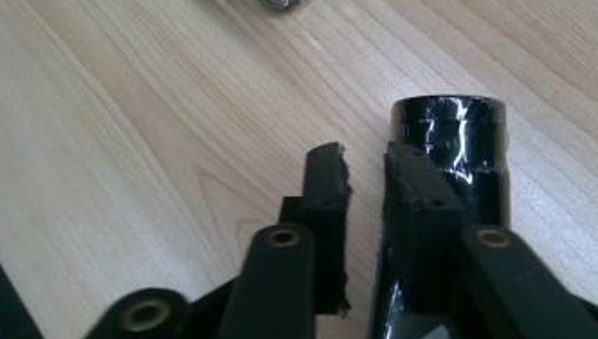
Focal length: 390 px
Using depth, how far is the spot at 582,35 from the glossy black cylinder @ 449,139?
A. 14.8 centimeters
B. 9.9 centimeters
B
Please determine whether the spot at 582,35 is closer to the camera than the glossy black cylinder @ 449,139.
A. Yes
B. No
B
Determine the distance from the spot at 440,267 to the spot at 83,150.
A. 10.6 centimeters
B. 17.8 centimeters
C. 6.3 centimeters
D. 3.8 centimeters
B
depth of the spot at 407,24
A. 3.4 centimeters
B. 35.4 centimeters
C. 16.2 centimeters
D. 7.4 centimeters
C
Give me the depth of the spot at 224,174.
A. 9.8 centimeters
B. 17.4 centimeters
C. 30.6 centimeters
B
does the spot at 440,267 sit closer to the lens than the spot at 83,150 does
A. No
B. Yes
B
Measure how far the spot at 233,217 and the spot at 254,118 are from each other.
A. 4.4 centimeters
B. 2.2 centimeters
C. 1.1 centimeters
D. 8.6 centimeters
A
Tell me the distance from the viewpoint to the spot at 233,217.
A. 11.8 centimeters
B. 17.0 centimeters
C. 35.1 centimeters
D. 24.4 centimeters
B
